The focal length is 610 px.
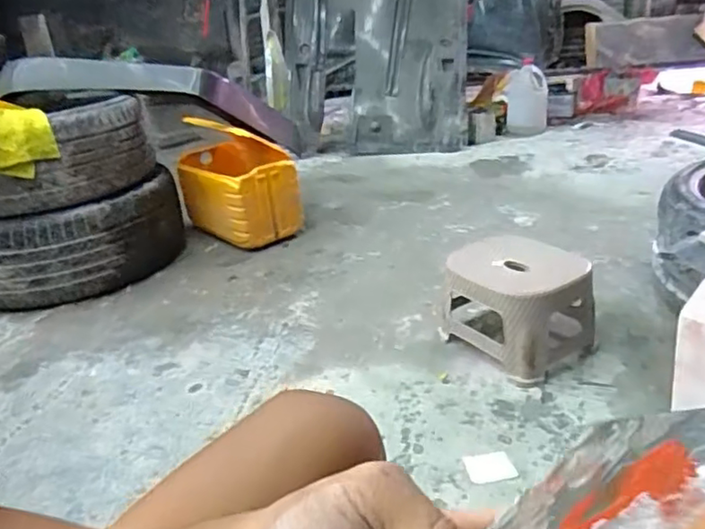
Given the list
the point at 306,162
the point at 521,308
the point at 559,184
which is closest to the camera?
the point at 521,308

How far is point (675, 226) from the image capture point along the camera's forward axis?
124.4cm

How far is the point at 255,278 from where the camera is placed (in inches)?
66.25

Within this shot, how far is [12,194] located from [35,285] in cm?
24.3

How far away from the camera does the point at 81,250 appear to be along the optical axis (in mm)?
1599

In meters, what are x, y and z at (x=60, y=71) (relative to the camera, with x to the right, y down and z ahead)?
(-0.923, -0.611, 1.942)

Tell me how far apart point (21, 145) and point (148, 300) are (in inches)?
19.07

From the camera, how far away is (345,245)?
6.044ft

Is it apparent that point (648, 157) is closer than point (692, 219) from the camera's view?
No

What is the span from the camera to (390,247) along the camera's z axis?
180.1cm

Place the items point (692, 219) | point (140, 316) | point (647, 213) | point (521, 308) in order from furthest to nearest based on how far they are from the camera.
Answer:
point (647, 213) > point (140, 316) > point (692, 219) > point (521, 308)

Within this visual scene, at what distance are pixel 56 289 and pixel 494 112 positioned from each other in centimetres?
196.2

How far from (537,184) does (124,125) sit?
1367 mm

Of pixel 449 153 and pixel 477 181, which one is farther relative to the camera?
pixel 449 153

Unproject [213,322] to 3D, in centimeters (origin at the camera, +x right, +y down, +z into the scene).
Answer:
(-33.4, 13.8, 146.9)

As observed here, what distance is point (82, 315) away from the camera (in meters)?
1.579

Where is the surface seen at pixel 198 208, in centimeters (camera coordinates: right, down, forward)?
(-48.8, -17.8, 194.8)

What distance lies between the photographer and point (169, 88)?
1.810 metres

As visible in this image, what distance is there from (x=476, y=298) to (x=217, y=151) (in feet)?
4.013

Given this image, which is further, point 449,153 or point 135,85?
point 449,153

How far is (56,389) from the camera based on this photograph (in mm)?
1289

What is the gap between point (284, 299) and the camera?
1552mm

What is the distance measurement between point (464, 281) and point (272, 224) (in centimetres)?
81.2
